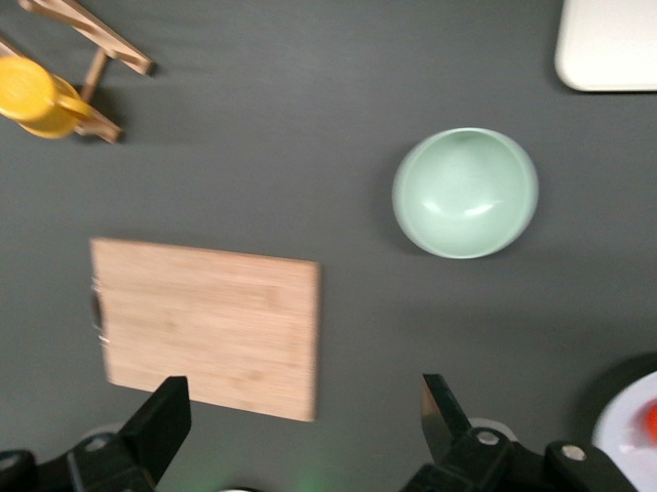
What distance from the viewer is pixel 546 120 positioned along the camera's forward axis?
1.369 ft

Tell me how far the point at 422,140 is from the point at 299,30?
0.187 metres

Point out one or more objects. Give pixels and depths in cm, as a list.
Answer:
- cutting board (205, 323): 56.0 cm
- mint-green bowl (465, 193): 44.6 cm

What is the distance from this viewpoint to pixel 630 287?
442mm

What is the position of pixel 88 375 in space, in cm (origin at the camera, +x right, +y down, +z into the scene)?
(-40.2, 20.8, 65.3)

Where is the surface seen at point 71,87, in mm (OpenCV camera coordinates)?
(-322, -201, 487)

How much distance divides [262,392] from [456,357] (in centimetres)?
27.5

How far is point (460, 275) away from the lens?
47.9 cm

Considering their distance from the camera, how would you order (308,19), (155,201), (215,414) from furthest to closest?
(215,414) → (155,201) → (308,19)

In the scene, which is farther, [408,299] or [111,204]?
[111,204]

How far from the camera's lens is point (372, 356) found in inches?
20.97

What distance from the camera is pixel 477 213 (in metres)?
0.445

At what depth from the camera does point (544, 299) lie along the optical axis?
466 mm

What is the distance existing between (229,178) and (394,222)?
0.218 metres

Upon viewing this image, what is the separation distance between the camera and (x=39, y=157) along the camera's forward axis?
1.852 feet

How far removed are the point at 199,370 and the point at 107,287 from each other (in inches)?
7.21

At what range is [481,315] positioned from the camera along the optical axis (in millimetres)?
486

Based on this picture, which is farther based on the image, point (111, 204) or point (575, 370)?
point (111, 204)
